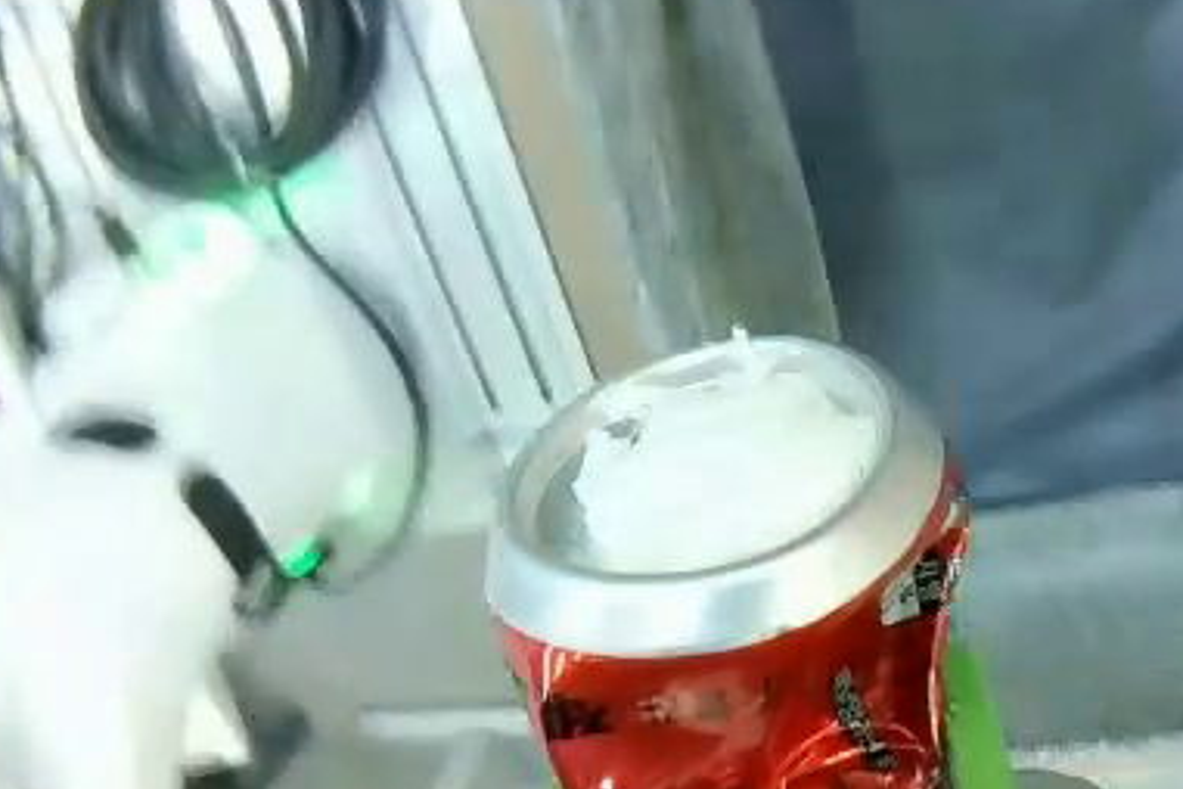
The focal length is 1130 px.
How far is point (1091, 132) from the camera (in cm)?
29.8
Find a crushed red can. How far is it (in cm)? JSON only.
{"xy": [728, 669], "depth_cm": 10.4}
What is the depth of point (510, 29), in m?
0.31
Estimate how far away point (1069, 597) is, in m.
0.37
